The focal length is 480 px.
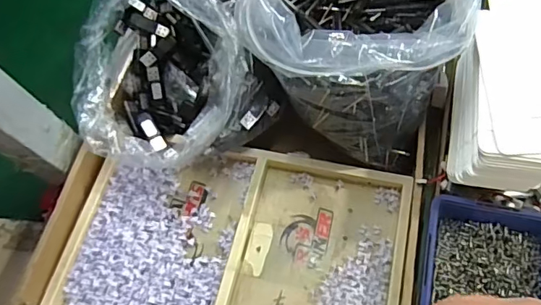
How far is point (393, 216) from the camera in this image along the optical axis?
500 mm

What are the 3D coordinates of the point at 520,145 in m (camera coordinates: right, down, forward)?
(0.210, -0.005, 0.380)

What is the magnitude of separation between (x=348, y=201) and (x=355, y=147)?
0.06 meters

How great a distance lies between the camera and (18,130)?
45.0 centimetres

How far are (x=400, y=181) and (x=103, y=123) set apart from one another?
1.025ft

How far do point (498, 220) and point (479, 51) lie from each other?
163 millimetres

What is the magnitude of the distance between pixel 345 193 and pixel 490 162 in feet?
0.55

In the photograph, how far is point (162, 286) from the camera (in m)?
0.50

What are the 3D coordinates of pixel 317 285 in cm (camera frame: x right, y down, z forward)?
(4.8, 12.9, 48.6)

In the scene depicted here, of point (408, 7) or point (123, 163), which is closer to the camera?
point (408, 7)

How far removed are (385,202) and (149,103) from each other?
286mm

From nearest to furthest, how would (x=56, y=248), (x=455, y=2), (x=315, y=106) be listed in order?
(x=455, y=2)
(x=315, y=106)
(x=56, y=248)

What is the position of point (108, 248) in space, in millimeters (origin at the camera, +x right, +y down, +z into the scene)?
(-154, 91, 515)

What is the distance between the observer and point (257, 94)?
0.51 meters

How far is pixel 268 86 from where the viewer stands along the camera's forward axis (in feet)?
1.68

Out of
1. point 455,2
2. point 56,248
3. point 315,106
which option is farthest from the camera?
point 56,248

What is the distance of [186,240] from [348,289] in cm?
17.2

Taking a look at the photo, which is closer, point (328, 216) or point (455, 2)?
point (455, 2)

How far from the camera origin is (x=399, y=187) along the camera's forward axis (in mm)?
505

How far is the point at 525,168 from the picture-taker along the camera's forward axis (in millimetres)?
387

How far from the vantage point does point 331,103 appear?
0.44 metres

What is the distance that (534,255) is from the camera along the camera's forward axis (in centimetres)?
43.2
